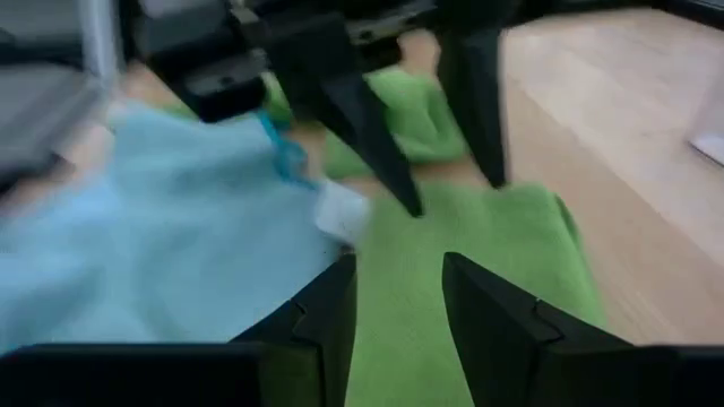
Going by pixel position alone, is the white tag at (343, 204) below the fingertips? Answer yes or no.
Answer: No.
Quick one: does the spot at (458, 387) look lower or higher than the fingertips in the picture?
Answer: Lower.
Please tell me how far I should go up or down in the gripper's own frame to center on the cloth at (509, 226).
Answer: 2.4 cm down.
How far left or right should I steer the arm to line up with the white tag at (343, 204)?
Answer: 2.3 cm left.
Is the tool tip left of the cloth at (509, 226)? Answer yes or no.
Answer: Yes.
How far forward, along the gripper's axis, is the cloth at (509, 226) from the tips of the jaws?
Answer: 8.3 cm.
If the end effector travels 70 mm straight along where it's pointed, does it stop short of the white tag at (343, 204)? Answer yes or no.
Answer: Yes.
